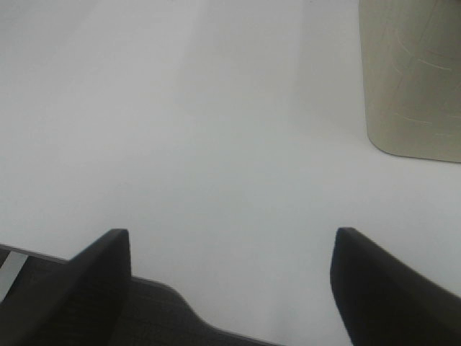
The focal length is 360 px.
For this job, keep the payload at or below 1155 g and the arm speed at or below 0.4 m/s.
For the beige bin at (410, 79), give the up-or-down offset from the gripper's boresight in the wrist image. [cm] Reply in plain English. For the arm to point straight at the beige bin at (410, 79), its up/down shift in the gripper's own frame is 2.4 cm up.
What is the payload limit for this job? 1155 g
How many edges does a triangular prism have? Nine edges
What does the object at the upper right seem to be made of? Probably plastic
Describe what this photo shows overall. A mostly bare, pale surface fills the view, with part of a tan object cut off at the upper right. Two dark gripper fingers reach in from the bottom, and a dark area lies past the near edge of the surface.
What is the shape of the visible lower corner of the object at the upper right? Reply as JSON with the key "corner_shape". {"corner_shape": "rounded"}
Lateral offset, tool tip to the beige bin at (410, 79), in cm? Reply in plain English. Laterally, the beige bin at (410, 79) lies away from the gripper tips by 16.6 cm right.
